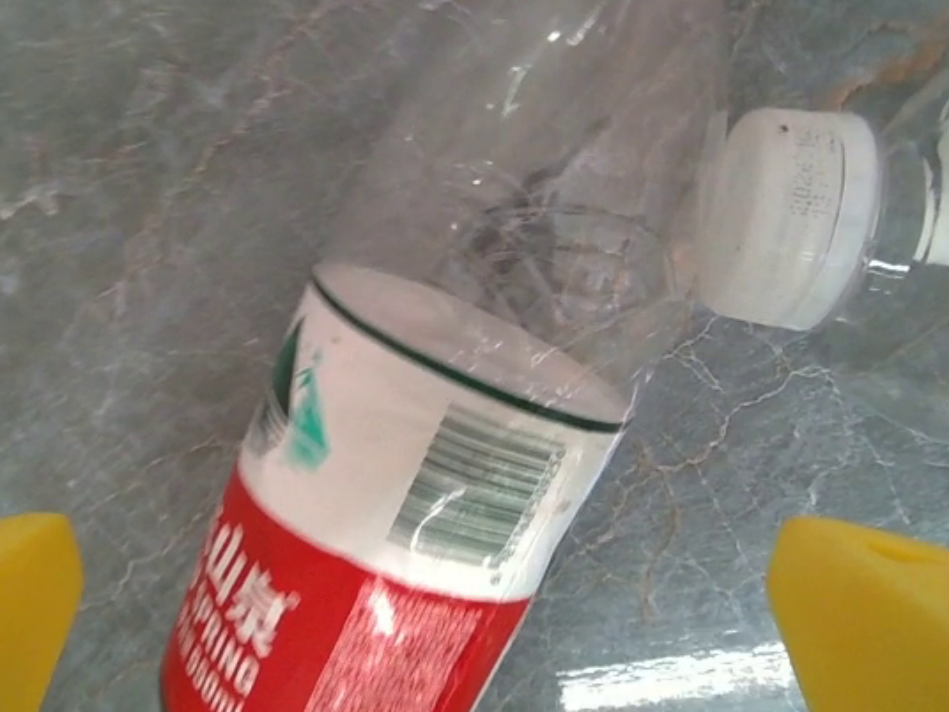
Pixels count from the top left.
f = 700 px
Dragging the mouse pointer from the bottle at (489, 312) to the white cap at (794, 181) in this image, which way would it move, left or right?
Answer: right
From the middle of the image, which direction, left or right, should a sideways sweep go so that it reaches the border having never met the white cap at (794, 181)?
Answer: left
